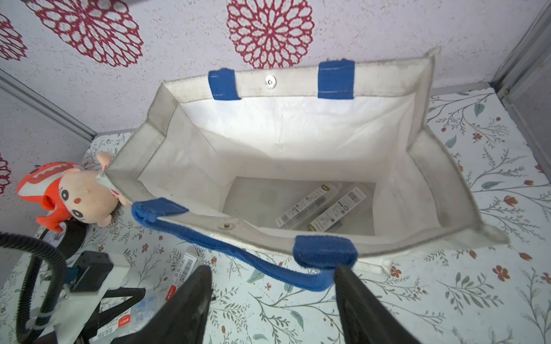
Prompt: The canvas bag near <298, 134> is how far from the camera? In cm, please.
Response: Around 25.4 cm.

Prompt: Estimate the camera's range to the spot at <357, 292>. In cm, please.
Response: About 7.4 cm.

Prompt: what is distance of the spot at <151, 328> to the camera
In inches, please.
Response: Looks like 2.4 in.

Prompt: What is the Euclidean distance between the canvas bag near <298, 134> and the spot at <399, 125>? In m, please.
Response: Straight line: 0.112 m.

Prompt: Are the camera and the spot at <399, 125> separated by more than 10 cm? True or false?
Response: true

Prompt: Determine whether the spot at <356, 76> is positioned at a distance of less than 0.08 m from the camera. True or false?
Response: false

